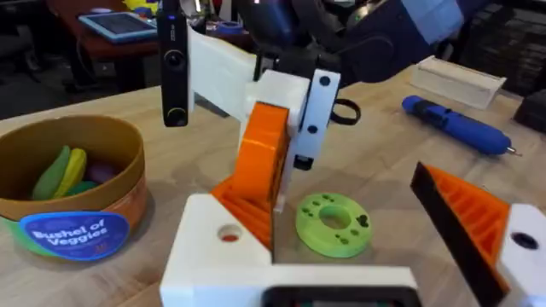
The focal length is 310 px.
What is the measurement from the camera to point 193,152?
1.536 feet

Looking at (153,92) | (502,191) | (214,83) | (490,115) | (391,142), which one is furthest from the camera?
(490,115)

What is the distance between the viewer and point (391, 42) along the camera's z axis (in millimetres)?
257

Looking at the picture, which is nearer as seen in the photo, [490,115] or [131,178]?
[131,178]

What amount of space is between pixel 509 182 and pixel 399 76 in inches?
16.47

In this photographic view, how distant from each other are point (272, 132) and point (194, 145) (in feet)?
1.165

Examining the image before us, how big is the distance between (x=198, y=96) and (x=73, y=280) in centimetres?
38.5

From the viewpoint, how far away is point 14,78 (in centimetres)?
217.3

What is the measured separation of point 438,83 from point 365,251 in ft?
1.830

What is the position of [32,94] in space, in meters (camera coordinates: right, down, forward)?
(-1.546, -0.406, 2.019)

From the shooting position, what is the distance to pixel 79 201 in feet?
0.831

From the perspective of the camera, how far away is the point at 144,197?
0.336 meters

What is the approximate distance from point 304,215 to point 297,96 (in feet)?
0.695

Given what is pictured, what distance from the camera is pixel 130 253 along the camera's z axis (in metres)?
0.319

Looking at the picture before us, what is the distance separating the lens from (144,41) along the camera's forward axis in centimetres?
108.7

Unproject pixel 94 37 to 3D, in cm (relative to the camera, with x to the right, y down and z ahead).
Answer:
(-60.8, -40.9, 107.1)

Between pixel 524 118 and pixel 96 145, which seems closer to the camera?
pixel 96 145

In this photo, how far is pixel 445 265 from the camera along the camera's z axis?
1.130ft

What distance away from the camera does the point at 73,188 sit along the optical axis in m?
0.320

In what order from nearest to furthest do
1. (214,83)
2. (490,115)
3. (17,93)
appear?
(214,83) → (490,115) → (17,93)

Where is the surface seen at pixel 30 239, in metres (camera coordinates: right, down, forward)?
(-0.205, 0.070, 0.265)

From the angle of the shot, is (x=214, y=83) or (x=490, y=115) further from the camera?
(x=490, y=115)

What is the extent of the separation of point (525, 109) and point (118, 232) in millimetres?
780
